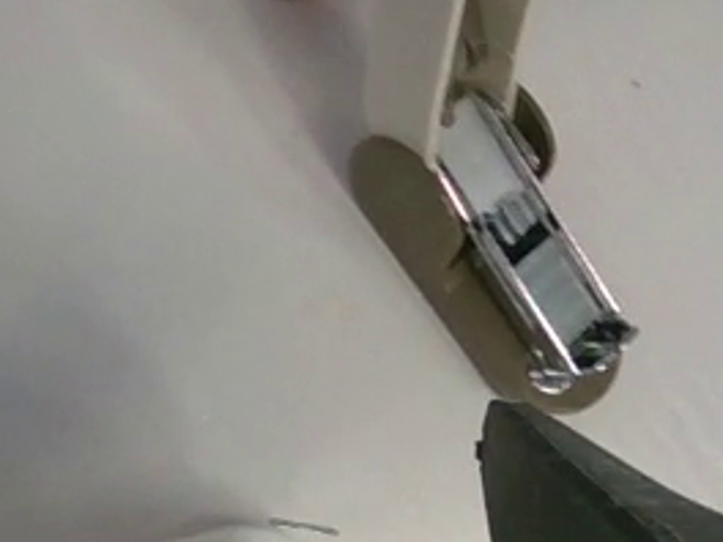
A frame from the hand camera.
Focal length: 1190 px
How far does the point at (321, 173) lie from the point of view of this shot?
22.1 cm.

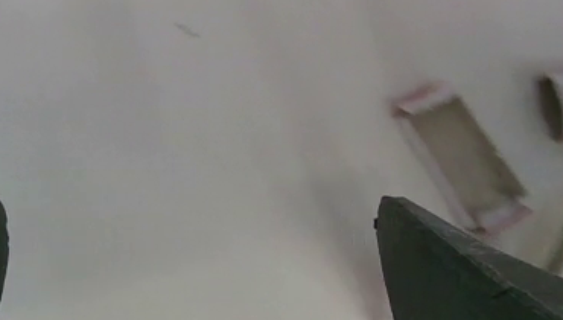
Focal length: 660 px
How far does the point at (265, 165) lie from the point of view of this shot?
32.0 cm.

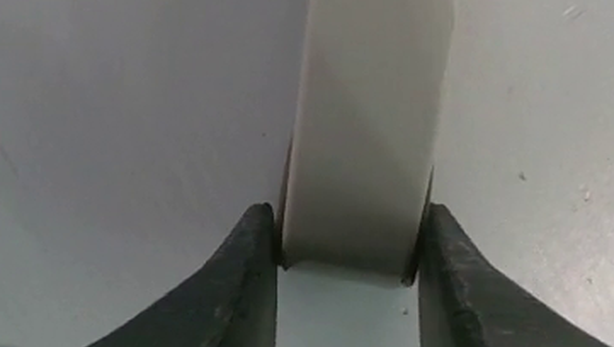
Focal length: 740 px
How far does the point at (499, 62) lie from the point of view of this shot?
14.7 cm.

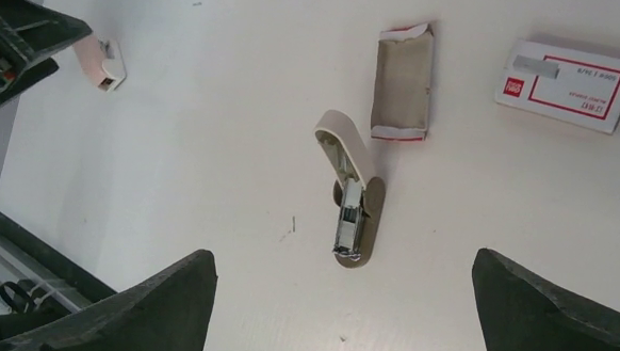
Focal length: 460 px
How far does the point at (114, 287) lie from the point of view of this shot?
48.4 cm.

